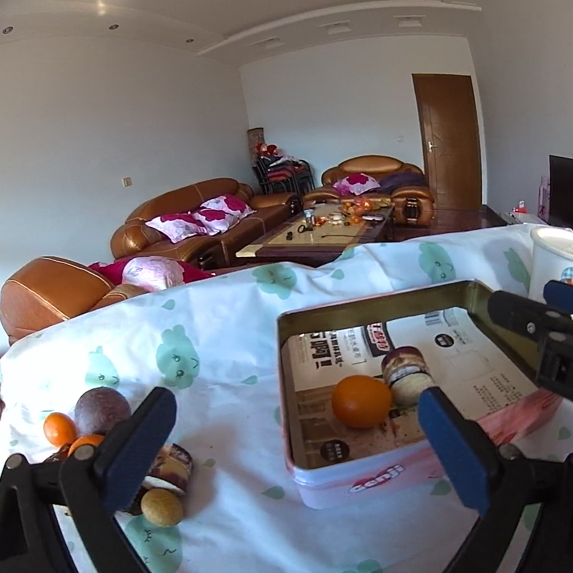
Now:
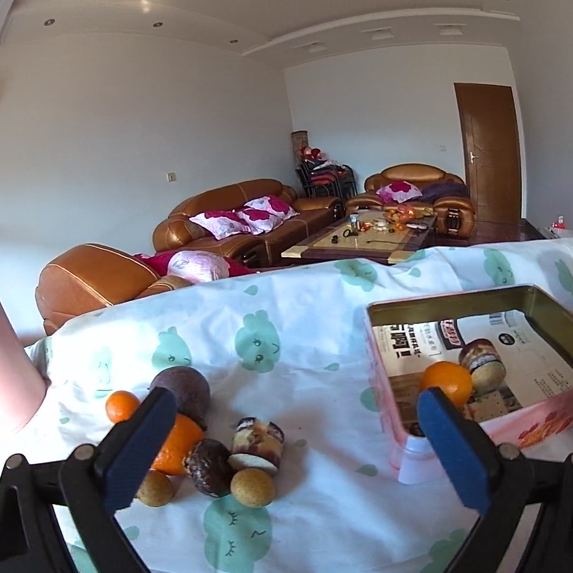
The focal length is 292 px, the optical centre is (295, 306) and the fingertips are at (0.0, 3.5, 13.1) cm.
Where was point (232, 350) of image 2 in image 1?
[154, 366]
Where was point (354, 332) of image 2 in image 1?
[273, 342]
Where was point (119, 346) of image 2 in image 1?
[56, 367]
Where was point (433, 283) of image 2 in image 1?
[359, 284]
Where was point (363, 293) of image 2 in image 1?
[280, 301]
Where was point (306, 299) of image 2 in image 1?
[221, 311]
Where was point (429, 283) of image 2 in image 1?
[353, 285]
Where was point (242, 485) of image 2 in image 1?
[148, 505]
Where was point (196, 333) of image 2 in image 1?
[120, 352]
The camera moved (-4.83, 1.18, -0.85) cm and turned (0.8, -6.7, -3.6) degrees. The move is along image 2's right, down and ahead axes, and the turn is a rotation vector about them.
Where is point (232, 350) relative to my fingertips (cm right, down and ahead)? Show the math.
Match in image 1: (154, 366)
Lens distortion: too large to triangulate
Depth by eye ≈ 28.1 cm
Right of the camera ≈ -6.2 cm
Down from the camera ≈ 4.3 cm
From the fingertips = (right, down, depth) - fingertips = (-6.2, 4.3, 28.1) - (0.0, 3.5, 13.1) = (-6.2, 0.8, 15.0) cm
Would closing now pinch that exact spot? no
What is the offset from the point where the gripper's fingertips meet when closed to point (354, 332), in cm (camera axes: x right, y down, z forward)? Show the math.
Match in image 1: (273, 342)
Lens distortion: small
Without the rotation = (273, 342) rotated by (-0.8, 6.7, 3.6) degrees = (305, 346)
Parallax in x = 305 - 354 = -49 px
Pixels from centre = 305 - 295 = 10 px
Depth = (focal length * move right - pixels from centre * move ahead) / parallax = (292 * (-4.83) - 10 * (-0.85)) / (-49) = (-1410.36 - (-8.5)) / (-49) = -1401.86 / (-49) = 28.6 cm
Right of the camera = (x - centre x) * depth / focal length = (354 - 295) * 28.6 / 292 = 5.8 cm
Down from the camera = (y - centre y) * depth / focal length = (332 - 306) * 28.6 / 292 = 2.5 cm
From the fingertips = (right, down, depth) - fingertips = (5.8, 2.5, 28.6) - (0.0, 3.5, 13.1) = (5.8, -1.0, 15.5) cm
Would closing now pinch that exact spot? no
